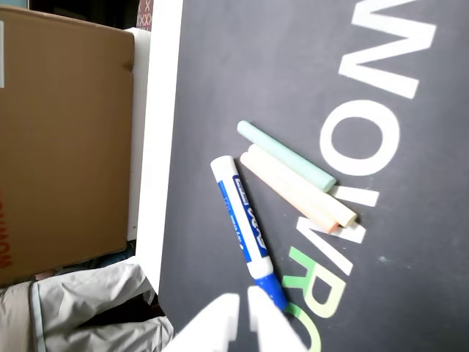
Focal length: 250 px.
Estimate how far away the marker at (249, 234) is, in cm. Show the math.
Physical span ≈ 1.6 cm
Opposite edges: (238, 239), (259, 231)
Span in pixels = sqrt((259 - 238)^2 + (239 - 231)^2) = 22 px
Depth = focal length * physical span / span in pixels = 250 * 1.6 / 22 = 18.2 cm
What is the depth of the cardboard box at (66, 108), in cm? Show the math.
Physical span ≈ 40.2 cm
Opposite edges: (66, 18), (66, 264)
Span in pixels = 264 - 18 = 246 px
Depth = focal length * physical span / span in pixels = 250 * 40.2 / 246 = 40.9 cm
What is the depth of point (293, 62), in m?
0.158
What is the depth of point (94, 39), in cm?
37.7
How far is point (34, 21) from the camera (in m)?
0.329
